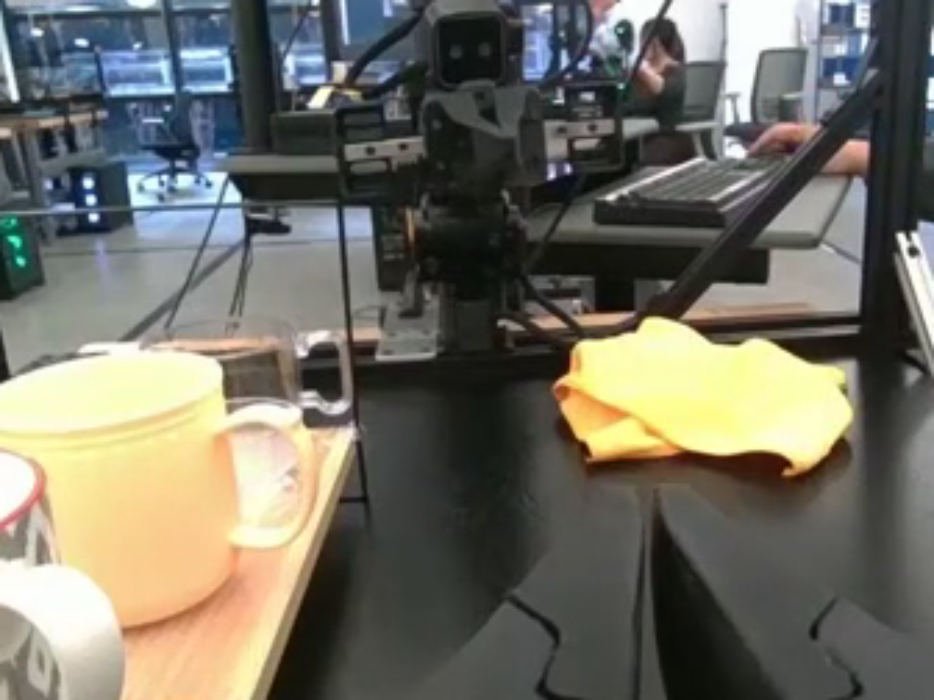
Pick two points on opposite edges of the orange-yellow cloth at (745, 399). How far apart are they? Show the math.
Actual size ≈ 19.5 cm
Edge pixels: (557, 384), (848, 408)
Size in the image = √((848 - 557)² + (408 - 384)²) = 292 px
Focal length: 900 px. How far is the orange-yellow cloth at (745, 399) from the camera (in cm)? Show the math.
Depth = focal length · actual size / size in the image = 900 · 19.5 / 292 = 60.1 cm
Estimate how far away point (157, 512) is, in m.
0.308
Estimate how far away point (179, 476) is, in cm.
30.7
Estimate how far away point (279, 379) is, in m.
0.416
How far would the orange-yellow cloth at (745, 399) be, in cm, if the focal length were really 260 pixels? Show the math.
Depth = focal length · actual size / size in the image = 260 · 19.5 / 292 = 17.4 cm
